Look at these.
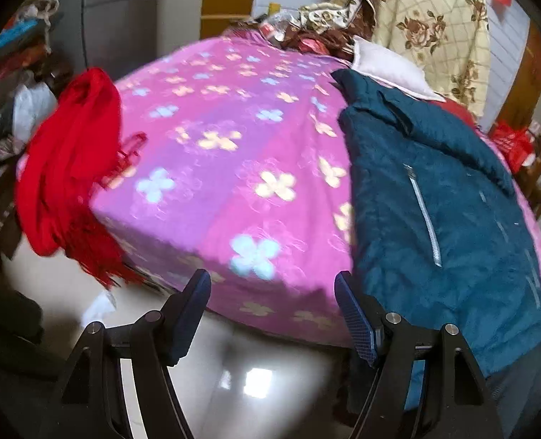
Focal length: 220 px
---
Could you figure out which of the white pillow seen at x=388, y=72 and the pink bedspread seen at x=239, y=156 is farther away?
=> Seen from the camera, of the white pillow seen at x=388, y=72 and the pink bedspread seen at x=239, y=156 the further one is the white pillow.
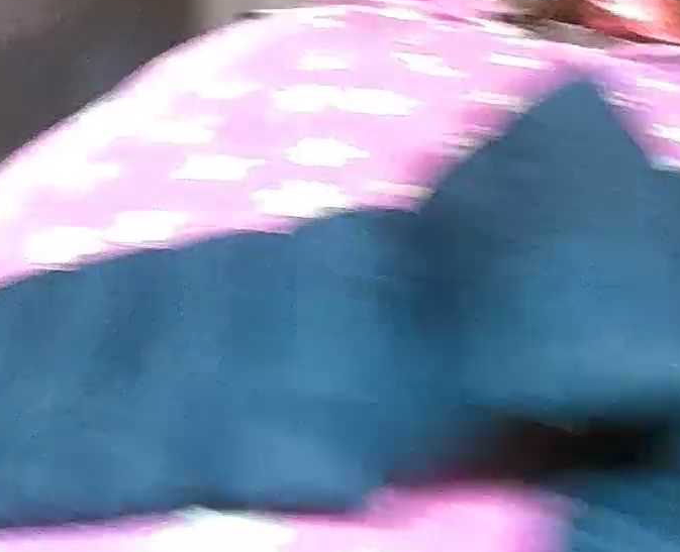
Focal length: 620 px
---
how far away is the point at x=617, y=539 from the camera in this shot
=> Along the camera's viewing axis, the point at x=617, y=539 is 6 in out.
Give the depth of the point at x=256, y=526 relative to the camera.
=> From the viewpoint of this photo, the point at x=256, y=526 is 7 in away.
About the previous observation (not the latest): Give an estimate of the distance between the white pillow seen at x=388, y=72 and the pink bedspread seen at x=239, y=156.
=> Taking depth into account, the white pillow seen at x=388, y=72 and the pink bedspread seen at x=239, y=156 are 33 in apart.
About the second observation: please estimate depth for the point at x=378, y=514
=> Measured from the camera, the point at x=378, y=514 is 7 in away.
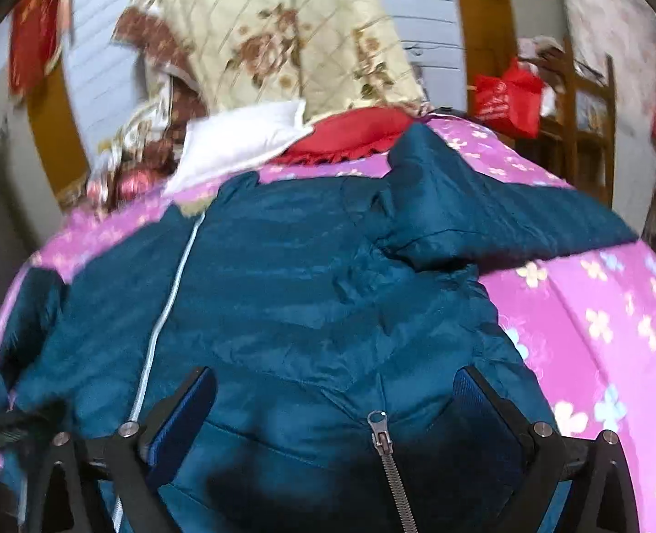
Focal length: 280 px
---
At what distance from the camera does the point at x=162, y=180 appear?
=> The depth at the point at x=162, y=180 is 30 in.
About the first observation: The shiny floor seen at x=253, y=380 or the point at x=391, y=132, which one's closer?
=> From the camera's viewpoint, the closer of the point at x=391, y=132 and the shiny floor seen at x=253, y=380 is the point at x=391, y=132.
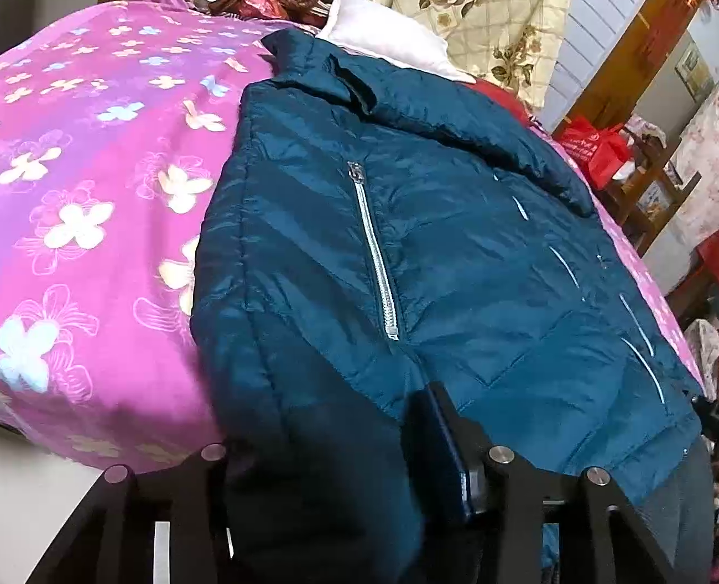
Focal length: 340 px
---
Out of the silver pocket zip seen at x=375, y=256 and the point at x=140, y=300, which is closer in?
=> When the silver pocket zip seen at x=375, y=256 and the point at x=140, y=300 are compared by distance to the camera, the closer is the point at x=140, y=300.
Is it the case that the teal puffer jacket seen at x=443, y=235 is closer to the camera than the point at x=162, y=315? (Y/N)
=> N
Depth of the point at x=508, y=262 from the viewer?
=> The distance between the lens and the point at x=508, y=262 is 8 in.
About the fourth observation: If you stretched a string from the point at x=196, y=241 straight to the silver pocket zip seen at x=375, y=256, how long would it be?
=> Going straight from the point at x=196, y=241 to the silver pocket zip seen at x=375, y=256 covers 3 in.
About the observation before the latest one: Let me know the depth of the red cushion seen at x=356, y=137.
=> Seen from the camera, the red cushion seen at x=356, y=137 lies at a depth of 24 in.
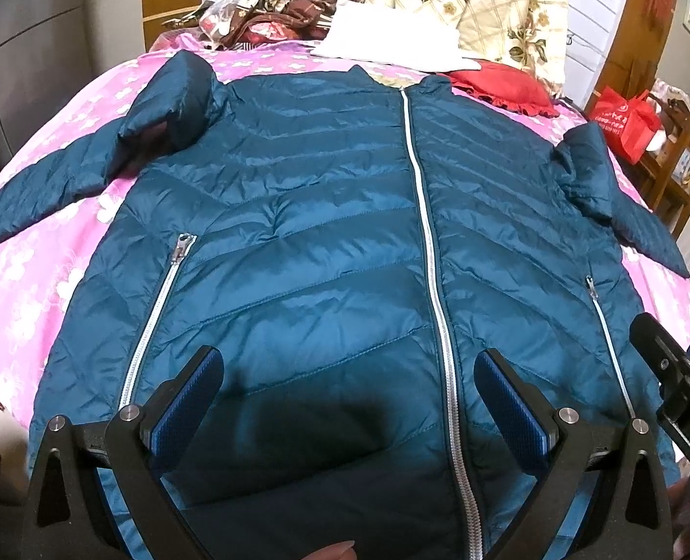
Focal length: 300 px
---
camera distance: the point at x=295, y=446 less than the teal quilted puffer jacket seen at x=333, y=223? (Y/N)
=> Y
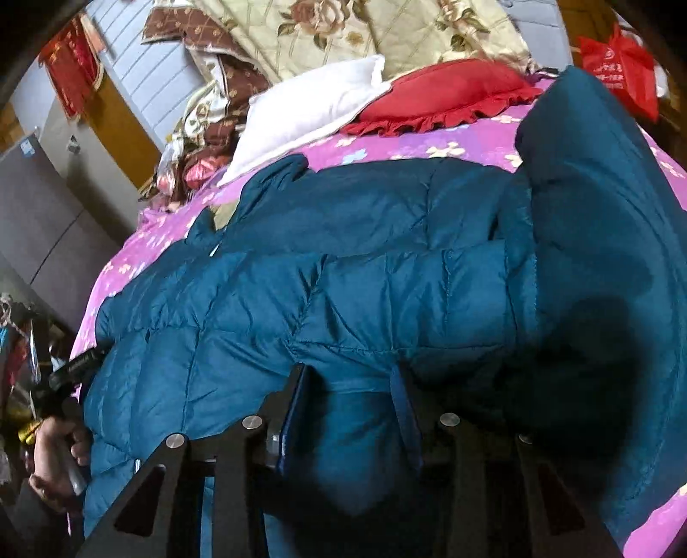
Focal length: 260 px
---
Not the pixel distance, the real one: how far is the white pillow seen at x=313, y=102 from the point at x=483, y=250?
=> distance from the white pillow seen at x=313, y=102 to the point at x=483, y=250 is roughly 20 in
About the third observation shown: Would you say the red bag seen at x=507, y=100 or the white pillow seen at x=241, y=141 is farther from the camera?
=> As for the red bag seen at x=507, y=100 and the white pillow seen at x=241, y=141, the farther away is the red bag.
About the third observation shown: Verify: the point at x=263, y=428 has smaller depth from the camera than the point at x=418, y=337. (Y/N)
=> Y
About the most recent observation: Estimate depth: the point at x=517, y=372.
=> The z-distance from the camera to the point at x=517, y=372 is 3 in.
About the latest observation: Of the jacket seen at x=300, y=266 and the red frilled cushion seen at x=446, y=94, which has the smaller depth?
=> Of the jacket seen at x=300, y=266 and the red frilled cushion seen at x=446, y=94, the camera is closer to the jacket.
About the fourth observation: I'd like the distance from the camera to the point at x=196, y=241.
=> The camera is separated from the point at x=196, y=241 by 6 in.
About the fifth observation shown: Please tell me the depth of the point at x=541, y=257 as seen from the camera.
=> The point at x=541, y=257 lies at roughly 9 in from the camera.
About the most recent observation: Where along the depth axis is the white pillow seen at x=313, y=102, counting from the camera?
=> The range from the camera to the white pillow seen at x=313, y=102 is 17 in.
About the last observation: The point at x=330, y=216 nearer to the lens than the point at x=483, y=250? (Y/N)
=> N
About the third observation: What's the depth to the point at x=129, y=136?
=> The point at x=129, y=136 lies at roughly 29 in from the camera.
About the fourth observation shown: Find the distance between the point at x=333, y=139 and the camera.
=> From the lens, the point at x=333, y=139 is about 9 in away.
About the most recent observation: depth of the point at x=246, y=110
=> The distance between the lens and the point at x=246, y=110 is 24 in.
